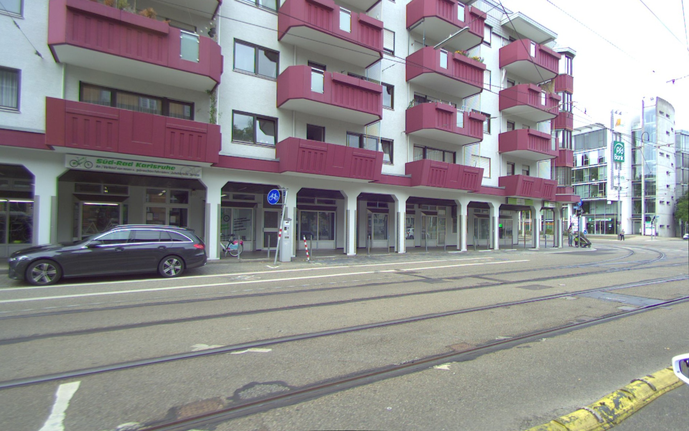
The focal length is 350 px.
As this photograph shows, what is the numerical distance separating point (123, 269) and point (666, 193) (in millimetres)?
90065

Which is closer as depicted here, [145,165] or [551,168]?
[145,165]

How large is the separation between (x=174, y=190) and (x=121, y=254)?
392 inches

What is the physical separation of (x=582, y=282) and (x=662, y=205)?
78717 millimetres

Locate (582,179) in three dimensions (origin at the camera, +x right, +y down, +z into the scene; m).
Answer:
(47.99, -7.53, 72.04)

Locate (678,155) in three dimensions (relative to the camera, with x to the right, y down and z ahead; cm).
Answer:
(6768, -1232, 7222)

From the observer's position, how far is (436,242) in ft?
85.6

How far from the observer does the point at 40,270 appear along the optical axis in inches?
346

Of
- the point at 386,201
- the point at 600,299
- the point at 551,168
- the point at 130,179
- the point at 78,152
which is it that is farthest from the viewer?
the point at 551,168

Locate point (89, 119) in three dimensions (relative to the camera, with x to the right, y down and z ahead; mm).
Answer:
(-7579, -2778, 10402)

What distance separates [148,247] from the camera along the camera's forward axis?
1000 cm

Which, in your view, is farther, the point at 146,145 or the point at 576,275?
the point at 146,145

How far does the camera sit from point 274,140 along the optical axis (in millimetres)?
15031

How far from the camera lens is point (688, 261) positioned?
14833 millimetres

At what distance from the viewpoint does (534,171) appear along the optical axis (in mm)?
26069

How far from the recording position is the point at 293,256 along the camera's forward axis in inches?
590

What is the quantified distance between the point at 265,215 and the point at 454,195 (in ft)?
36.7

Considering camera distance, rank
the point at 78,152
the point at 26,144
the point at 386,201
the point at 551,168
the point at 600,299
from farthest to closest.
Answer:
the point at 551,168 → the point at 386,201 → the point at 78,152 → the point at 26,144 → the point at 600,299

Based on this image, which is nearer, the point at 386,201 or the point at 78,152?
the point at 78,152

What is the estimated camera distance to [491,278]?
9648 millimetres

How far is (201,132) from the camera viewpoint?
12.1 meters

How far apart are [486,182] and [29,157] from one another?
71.8 ft

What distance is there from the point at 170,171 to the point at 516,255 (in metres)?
16.0
